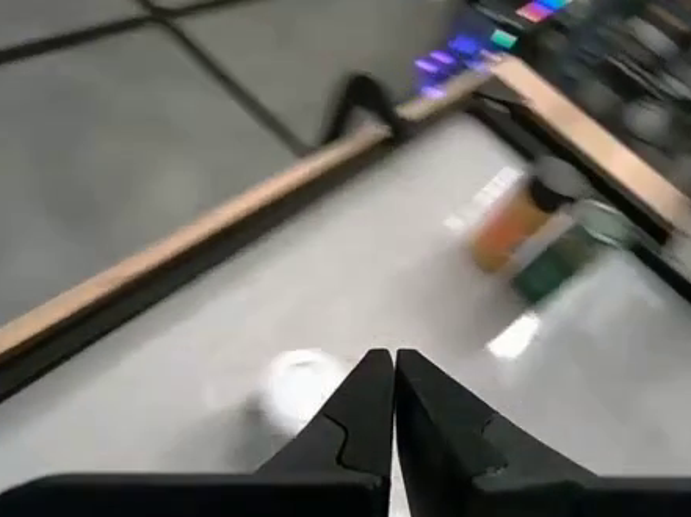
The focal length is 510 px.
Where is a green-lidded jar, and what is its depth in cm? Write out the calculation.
Position in the image: (599, 229)
Edges: (513, 281), (620, 212)
Size in pixels = √((620 - 513)² + (281 - 212)²) = 127 px
Actual size ≈ 10.7 cm
Distance = focal length · actual size / size in pixels = 510 · 10.7 / 127 = 43.0 cm
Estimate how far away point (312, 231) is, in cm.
44.7
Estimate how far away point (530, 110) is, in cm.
64.2
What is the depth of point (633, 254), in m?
0.573
